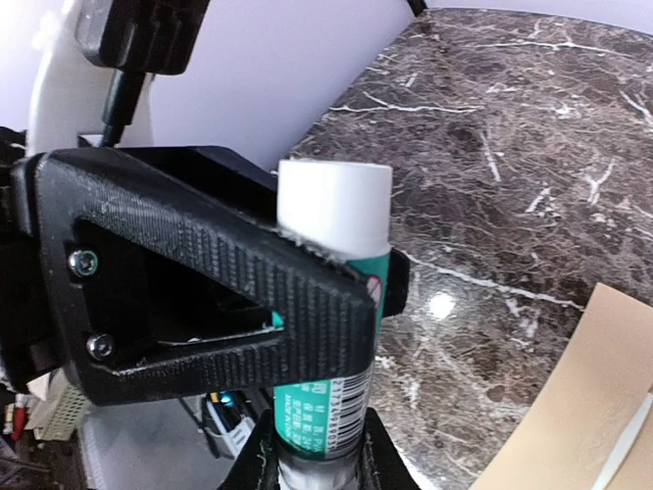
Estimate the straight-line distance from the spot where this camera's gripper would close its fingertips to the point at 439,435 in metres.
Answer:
0.238

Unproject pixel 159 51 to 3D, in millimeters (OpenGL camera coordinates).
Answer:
(-46, 57, -85)

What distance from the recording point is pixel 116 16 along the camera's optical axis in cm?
6.9

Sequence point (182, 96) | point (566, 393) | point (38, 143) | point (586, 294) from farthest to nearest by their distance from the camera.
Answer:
point (182, 96) → point (586, 294) → point (566, 393) → point (38, 143)

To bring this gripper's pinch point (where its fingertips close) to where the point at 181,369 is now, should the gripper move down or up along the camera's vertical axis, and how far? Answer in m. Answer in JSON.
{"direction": "up", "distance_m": 0.027}

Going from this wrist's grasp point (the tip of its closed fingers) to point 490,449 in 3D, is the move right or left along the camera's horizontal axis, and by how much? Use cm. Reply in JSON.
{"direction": "right", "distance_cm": 14.7}

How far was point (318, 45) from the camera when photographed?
0.584 m

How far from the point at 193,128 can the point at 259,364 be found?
1.808 ft

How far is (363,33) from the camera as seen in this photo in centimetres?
62.0

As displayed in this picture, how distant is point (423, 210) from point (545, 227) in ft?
0.471

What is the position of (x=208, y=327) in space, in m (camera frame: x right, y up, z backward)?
(-0.035, -0.026, -0.108)

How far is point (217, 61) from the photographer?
506 millimetres

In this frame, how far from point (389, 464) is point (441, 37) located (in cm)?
69.0

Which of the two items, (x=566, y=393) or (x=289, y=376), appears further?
(x=566, y=393)

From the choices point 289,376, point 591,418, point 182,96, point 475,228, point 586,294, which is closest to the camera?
point 289,376

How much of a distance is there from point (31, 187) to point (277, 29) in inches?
23.52

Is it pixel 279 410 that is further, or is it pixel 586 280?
pixel 586 280

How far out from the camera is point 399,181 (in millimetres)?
440

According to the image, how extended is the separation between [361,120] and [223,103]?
0.761 ft

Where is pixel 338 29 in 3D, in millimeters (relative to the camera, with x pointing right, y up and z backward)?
(41, 420, -591)

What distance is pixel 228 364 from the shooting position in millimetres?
62

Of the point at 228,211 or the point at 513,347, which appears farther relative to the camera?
the point at 513,347

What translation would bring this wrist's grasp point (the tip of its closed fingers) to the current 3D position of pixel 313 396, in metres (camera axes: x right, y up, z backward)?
(-0.001, 0.021, 0.026)

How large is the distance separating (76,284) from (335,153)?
1.660ft

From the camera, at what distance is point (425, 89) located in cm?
49.9

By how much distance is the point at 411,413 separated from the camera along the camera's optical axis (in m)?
0.294

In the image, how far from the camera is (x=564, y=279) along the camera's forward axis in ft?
0.884
